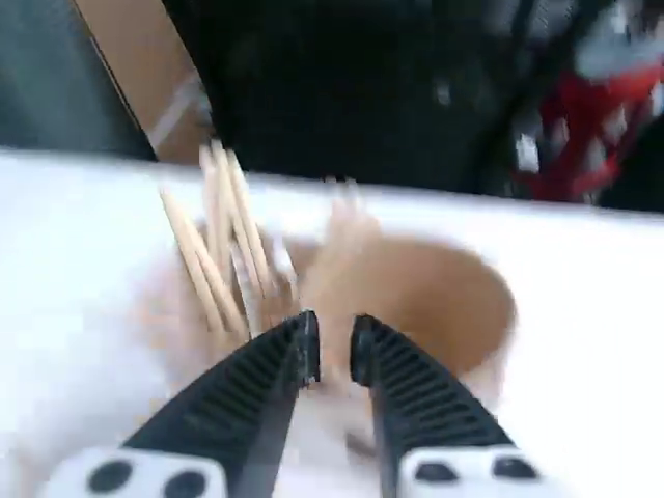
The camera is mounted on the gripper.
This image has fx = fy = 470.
Operator: closer to camera: the point at (38, 305) or the point at (455, 458)?
Robot: the point at (455, 458)
Operator: Looking at this photo, is the point at (548, 399) or the point at (434, 266) farther from where the picture was taken?
Robot: the point at (548, 399)
Operator: Report the point-to-point distance between the point at (648, 399) and the point at (38, 305). A rough figure will do. Spell it out.
Robot: forty-five centimetres
Operator: What's the z-distance of the point at (640, 423) from the camera? A rough figure will do. Spell it out.
Robot: thirty-two centimetres
Operator: Kindly provide the distance between the point at (455, 458) and the point at (434, 266). A rough figure will do. Spell it out.
Robot: thirteen centimetres
Operator: Is the point at (648, 399) in excess of 14 centimetres from the lens?
Robot: yes
